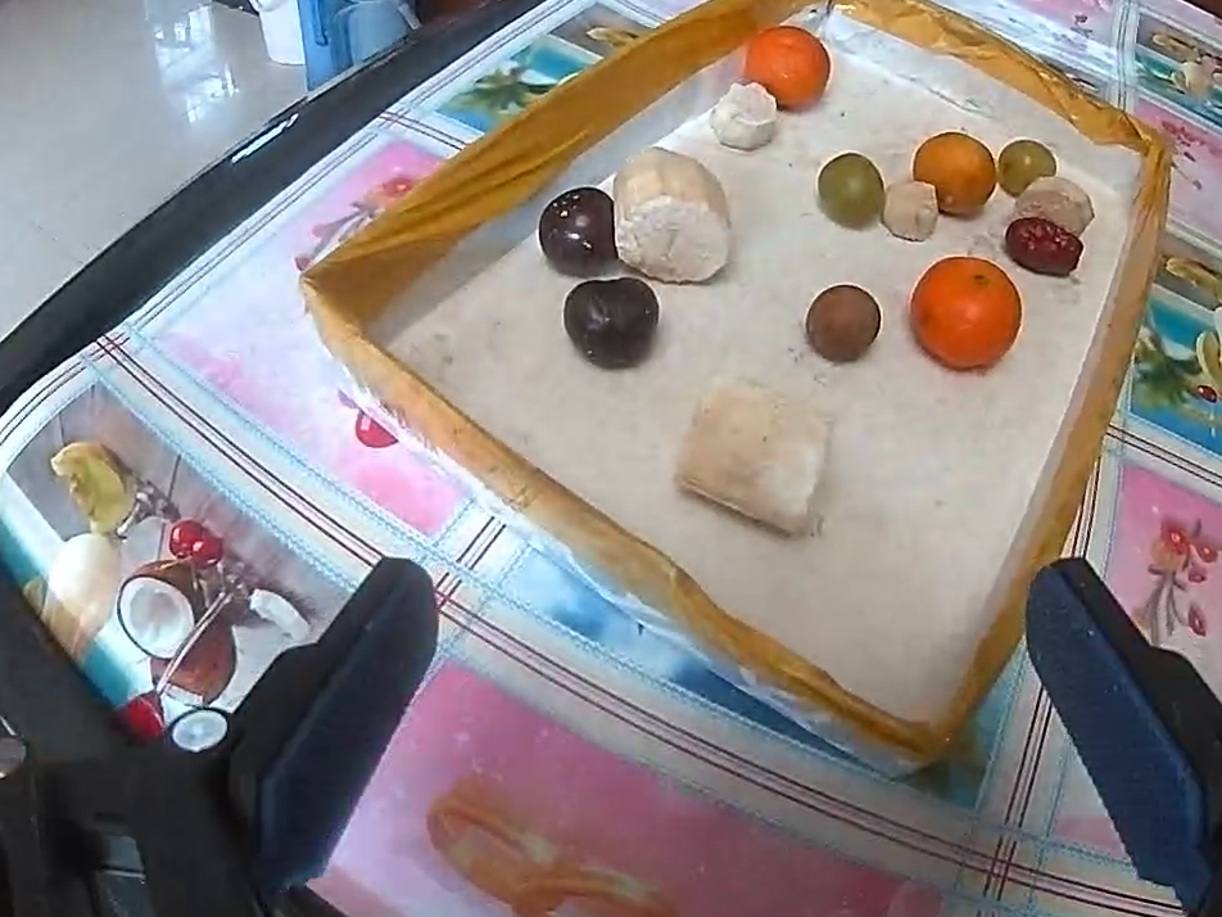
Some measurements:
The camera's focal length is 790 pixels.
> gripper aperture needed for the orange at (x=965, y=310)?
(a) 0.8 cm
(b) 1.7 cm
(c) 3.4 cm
(c)
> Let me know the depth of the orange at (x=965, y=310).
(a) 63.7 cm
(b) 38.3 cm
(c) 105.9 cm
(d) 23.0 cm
(d)
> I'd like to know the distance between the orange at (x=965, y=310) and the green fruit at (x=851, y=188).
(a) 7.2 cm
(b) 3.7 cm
(a)
